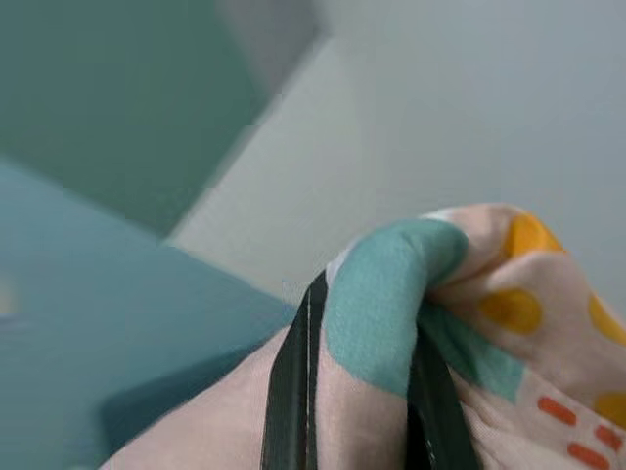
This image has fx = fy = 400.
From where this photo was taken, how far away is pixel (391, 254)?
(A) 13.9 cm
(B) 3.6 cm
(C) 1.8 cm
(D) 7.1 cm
(D)
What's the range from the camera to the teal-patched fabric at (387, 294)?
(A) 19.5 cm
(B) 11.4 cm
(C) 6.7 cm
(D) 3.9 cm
(C)
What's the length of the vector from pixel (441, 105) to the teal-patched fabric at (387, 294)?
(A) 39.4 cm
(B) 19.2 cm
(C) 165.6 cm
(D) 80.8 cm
(D)
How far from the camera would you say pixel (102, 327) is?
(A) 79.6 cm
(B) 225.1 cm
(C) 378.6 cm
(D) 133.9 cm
(A)
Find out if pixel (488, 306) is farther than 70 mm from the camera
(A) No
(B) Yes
(B)
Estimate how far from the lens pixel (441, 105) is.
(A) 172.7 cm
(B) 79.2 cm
(B)
